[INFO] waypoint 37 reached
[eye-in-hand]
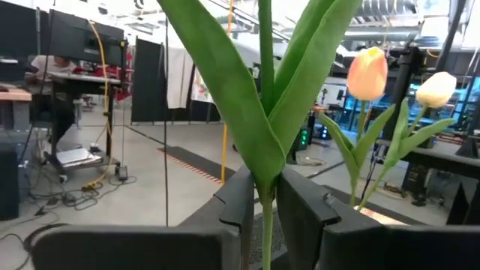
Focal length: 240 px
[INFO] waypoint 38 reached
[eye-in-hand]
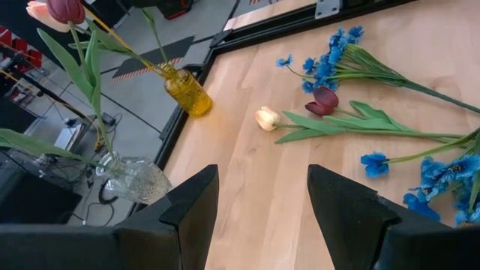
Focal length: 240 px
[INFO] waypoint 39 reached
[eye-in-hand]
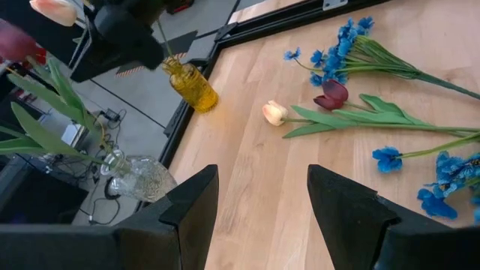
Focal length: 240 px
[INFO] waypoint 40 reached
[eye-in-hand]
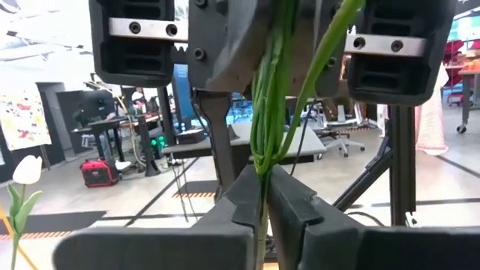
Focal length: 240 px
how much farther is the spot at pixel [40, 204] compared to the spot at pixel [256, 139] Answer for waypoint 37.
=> 1.77m
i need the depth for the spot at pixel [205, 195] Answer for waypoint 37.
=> 2.46m
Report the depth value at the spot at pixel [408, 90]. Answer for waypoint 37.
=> 1.00m
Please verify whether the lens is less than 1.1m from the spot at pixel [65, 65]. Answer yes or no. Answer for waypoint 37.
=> no
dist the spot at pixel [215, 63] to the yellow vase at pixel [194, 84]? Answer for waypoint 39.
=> 0.17m
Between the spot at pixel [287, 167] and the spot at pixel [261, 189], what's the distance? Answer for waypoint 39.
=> 0.05m
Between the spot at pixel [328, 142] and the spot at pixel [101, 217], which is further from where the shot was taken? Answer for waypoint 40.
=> the spot at pixel [328, 142]
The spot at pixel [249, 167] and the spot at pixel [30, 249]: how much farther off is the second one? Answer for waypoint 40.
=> 2.20m
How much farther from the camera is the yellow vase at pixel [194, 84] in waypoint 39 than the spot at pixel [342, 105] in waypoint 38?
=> 0.11m
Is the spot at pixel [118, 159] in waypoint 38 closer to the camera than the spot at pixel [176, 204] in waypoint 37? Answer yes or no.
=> yes
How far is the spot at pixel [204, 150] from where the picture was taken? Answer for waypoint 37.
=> 3.97m
